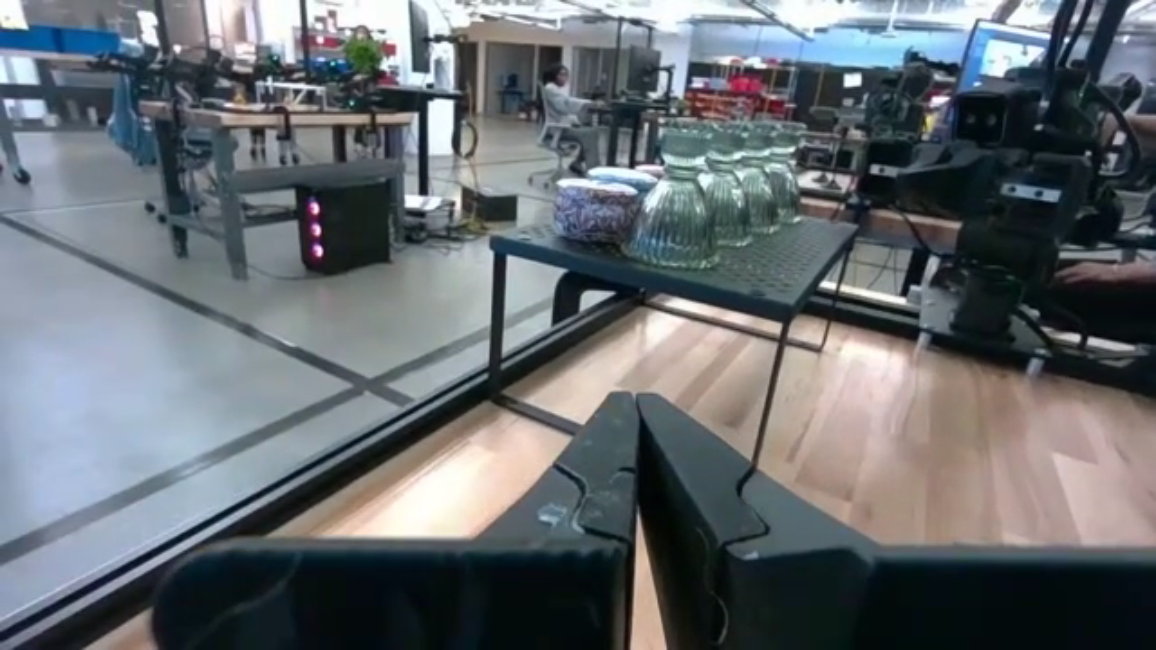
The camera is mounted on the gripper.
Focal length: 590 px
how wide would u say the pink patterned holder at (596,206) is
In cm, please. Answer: 4.3 centimetres
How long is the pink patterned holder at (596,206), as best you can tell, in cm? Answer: 6.2 centimetres
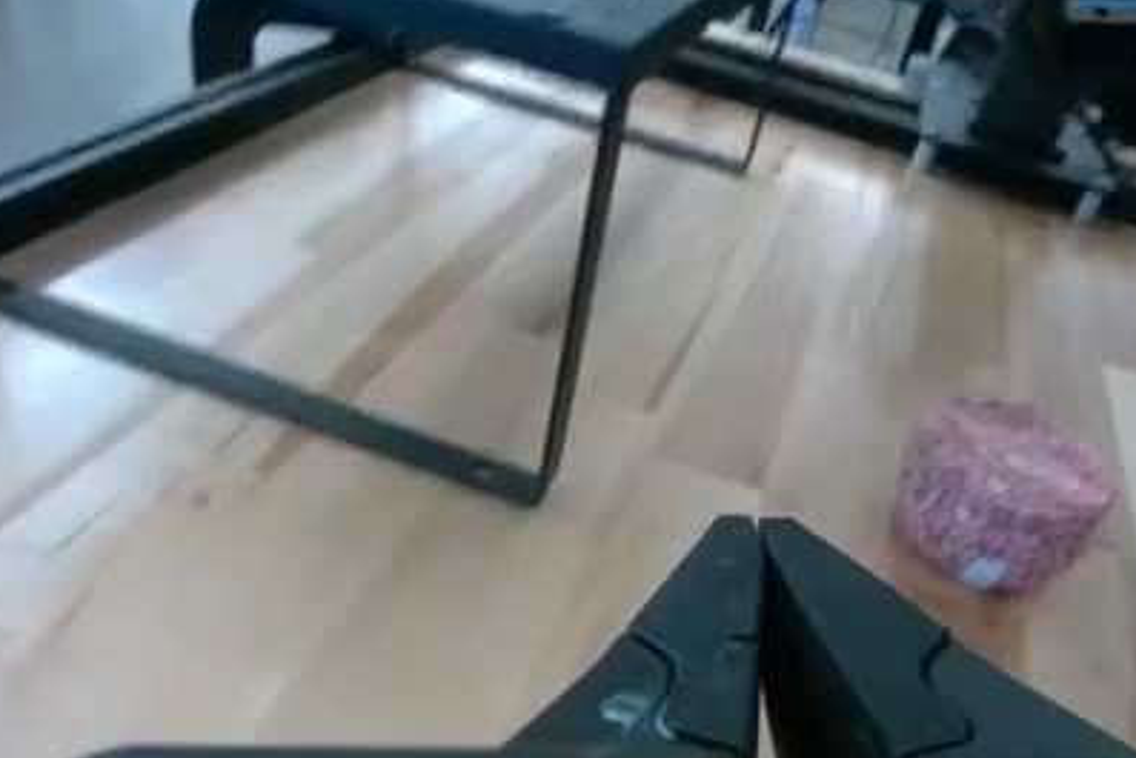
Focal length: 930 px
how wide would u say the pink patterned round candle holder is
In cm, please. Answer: 5.9 centimetres
